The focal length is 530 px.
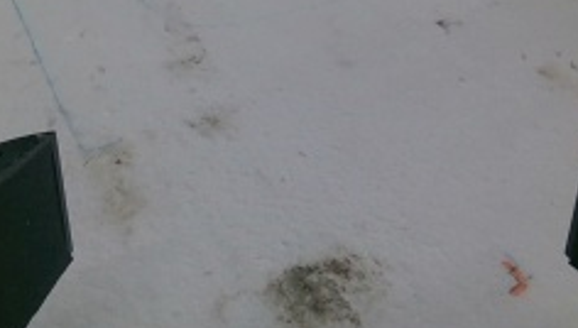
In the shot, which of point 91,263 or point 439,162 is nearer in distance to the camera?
point 91,263

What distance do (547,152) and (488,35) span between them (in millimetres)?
79

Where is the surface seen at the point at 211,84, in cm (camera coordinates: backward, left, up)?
(-20.4, 3.0, 3.1)

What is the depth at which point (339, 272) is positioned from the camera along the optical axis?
148 millimetres

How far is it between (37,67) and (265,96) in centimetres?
9.0

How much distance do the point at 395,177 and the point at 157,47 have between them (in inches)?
4.44

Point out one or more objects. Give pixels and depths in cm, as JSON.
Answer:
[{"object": "small orange fleck", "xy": [517, 277], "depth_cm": 15.1}]

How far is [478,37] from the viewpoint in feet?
0.80

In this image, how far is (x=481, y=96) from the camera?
0.21 meters

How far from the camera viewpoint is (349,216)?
0.16m

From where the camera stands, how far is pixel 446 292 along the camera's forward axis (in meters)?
0.15

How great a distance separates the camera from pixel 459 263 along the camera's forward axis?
0.503 feet

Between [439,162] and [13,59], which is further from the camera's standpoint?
[13,59]

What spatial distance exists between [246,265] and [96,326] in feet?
0.14

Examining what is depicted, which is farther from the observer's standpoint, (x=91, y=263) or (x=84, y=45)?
(x=84, y=45)

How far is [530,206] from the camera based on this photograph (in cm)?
17.1

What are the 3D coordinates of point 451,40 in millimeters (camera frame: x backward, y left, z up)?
(-240, -73, 56)

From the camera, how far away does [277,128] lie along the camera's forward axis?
0.19 m
